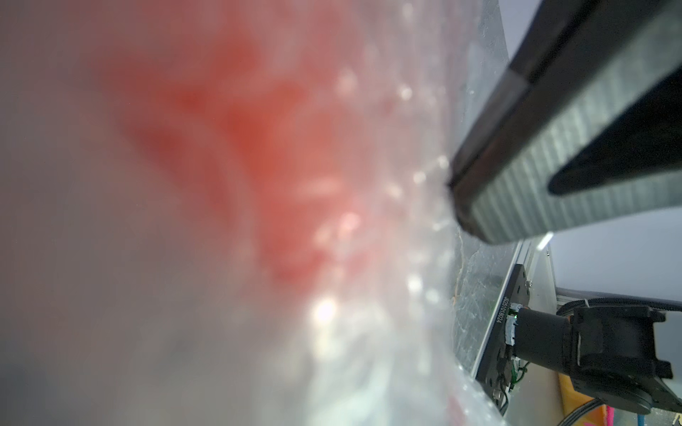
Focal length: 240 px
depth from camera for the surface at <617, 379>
21.9 centimetres from the camera.
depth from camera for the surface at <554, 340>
27.1 centimetres from the camera.
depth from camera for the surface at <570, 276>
55.5 centimetres from the camera.
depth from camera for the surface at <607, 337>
23.5 centimetres from the camera.
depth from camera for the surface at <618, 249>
47.6 centimetres from the camera.
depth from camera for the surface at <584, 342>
24.9 centimetres from the camera.
